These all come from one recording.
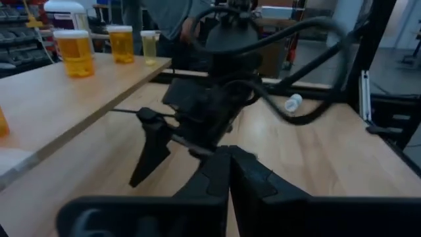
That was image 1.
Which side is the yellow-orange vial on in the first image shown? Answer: left
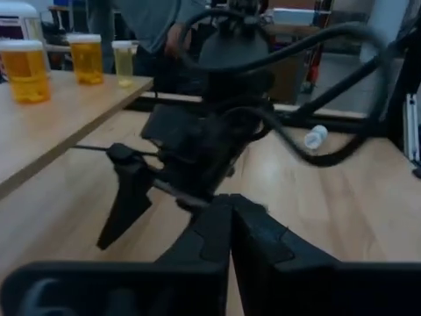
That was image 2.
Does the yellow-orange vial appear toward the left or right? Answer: left
